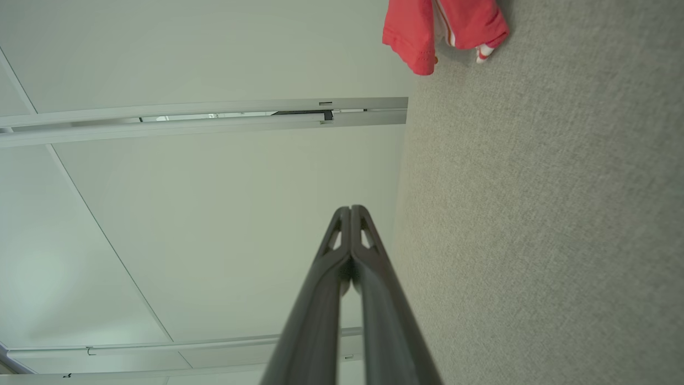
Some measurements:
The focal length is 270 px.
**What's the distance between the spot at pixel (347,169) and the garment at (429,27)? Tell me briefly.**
It comes to 62.1 cm.

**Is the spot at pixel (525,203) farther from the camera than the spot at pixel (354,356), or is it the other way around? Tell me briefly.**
The spot at pixel (354,356), by depth.

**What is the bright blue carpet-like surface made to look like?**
The carpet-like surface isn't bright blue; it is a plain greyish beige with a woven look.

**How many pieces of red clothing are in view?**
Just one.

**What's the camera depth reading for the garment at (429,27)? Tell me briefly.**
I'd say 19.8 cm.

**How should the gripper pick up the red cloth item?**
Pinch a loose fold of the cloth gently and lift it slowly so it doesn't snag or slip.

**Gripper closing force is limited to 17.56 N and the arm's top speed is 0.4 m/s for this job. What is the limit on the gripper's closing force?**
The gripper's closing force is limited to 17.56 N.

